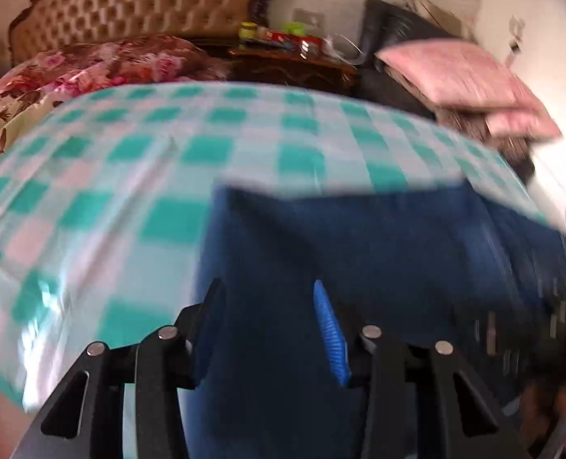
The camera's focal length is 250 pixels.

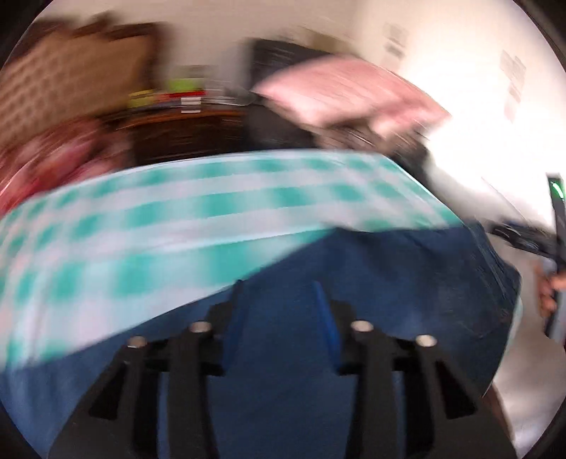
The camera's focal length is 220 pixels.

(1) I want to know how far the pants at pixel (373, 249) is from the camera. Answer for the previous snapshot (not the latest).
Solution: 200 millimetres
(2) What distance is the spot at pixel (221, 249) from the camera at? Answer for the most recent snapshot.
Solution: 251 millimetres
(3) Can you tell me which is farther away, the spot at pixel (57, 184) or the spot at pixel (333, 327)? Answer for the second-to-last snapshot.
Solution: The spot at pixel (57, 184)
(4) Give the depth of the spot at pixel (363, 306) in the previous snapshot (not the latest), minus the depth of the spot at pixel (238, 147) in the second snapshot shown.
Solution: -849 millimetres
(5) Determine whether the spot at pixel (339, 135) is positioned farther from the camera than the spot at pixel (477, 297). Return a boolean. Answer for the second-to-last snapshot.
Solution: True
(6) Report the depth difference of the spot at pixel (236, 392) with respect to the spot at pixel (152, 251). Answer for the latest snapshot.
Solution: -102 millimetres
